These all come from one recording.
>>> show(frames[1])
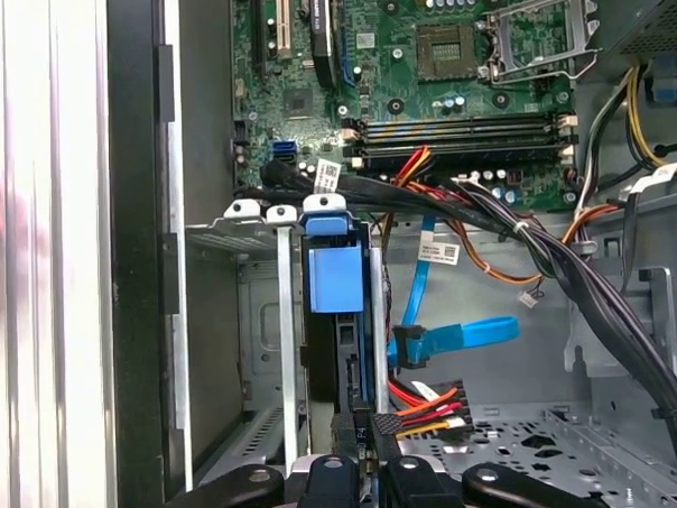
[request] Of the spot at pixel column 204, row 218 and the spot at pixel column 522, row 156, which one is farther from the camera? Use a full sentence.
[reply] Between the spot at pixel column 522, row 156 and the spot at pixel column 204, row 218, the greater distance from the camera belongs to the spot at pixel column 522, row 156.
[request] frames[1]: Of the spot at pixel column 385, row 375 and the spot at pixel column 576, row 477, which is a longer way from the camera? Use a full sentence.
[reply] Between the spot at pixel column 385, row 375 and the spot at pixel column 576, row 477, the one lying at greater depth is the spot at pixel column 576, row 477.
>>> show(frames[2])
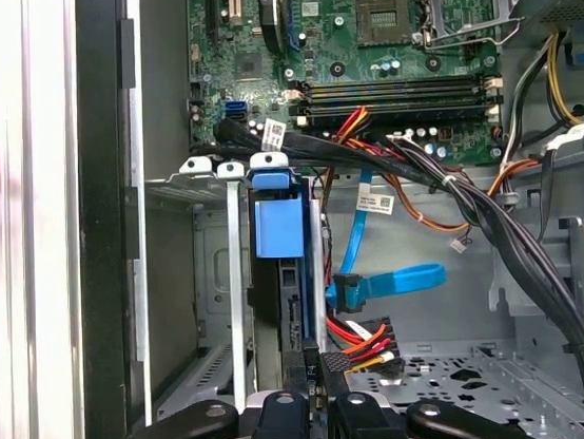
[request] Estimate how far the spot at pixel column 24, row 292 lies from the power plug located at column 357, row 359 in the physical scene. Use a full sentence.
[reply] Measured in 3D, the distance from the power plug located at column 357, row 359 to the spot at pixel column 24, row 292 is 0.305 metres.
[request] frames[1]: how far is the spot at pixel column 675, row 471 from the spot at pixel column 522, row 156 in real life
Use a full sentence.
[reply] Between the spot at pixel column 522, row 156 and the spot at pixel column 675, row 471, the distance is 0.199 metres.
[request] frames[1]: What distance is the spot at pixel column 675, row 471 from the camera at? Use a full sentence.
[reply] From the look of it, the spot at pixel column 675, row 471 is 0.221 metres from the camera.
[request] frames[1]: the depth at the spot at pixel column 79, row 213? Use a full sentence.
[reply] The spot at pixel column 79, row 213 has a depth from the camera of 0.355 metres.
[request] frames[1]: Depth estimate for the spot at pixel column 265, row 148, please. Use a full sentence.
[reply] The spot at pixel column 265, row 148 lies at roughly 0.327 metres from the camera.
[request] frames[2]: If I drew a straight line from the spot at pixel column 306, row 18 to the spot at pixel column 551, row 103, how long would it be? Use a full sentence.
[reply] The vector from the spot at pixel column 306, row 18 to the spot at pixel column 551, row 103 has a length of 0.196 metres.
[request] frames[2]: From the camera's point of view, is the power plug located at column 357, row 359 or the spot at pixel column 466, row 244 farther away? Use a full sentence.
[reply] Comparing how far the spot at pixel column 466, row 244 and the power plug located at column 357, row 359 are from the camera, the farther is the spot at pixel column 466, row 244.
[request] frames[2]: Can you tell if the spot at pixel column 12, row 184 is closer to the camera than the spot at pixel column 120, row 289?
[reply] no
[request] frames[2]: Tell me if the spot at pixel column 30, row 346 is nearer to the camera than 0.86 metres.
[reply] yes
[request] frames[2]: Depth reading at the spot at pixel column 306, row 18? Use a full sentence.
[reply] The camera is separated from the spot at pixel column 306, row 18 by 0.333 metres.
